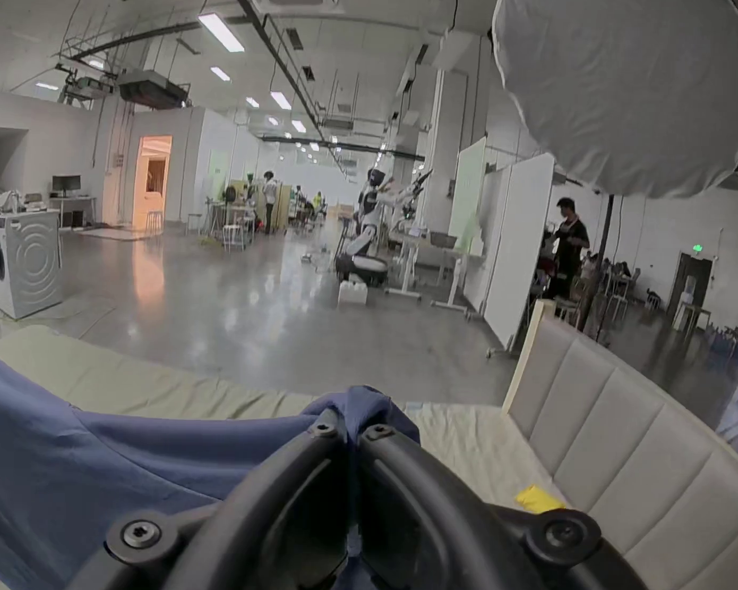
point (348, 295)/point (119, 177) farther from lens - Point (119, 177).
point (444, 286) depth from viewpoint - 4.60 m.
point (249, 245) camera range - 5.43 m.
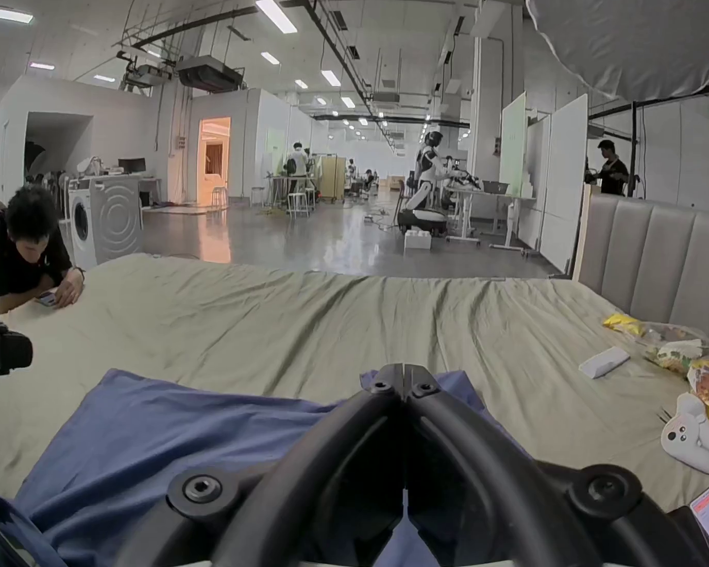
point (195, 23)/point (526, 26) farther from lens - Point (526, 26).
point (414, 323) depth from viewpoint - 0.68 m.
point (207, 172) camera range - 6.94 m.
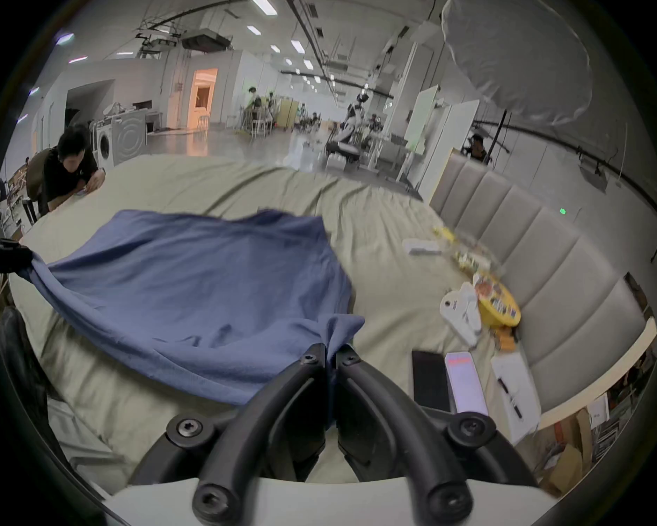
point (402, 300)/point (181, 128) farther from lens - Point (181, 128).
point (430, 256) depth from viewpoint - 0.56 m.
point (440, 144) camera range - 2.42 m.
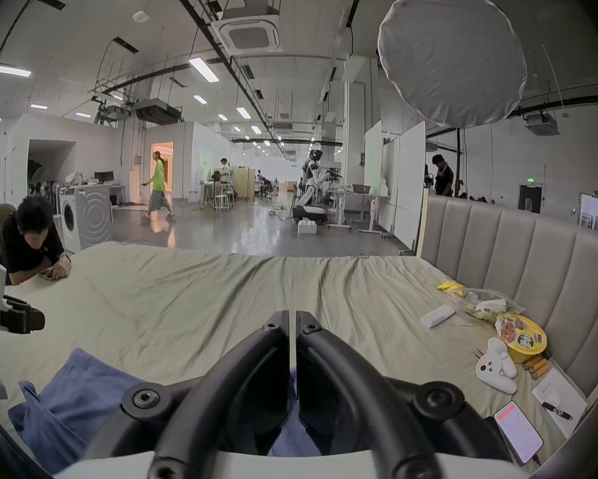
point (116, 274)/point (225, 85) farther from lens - Point (225, 85).
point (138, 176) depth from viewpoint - 5.83 m.
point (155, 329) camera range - 0.41 m.
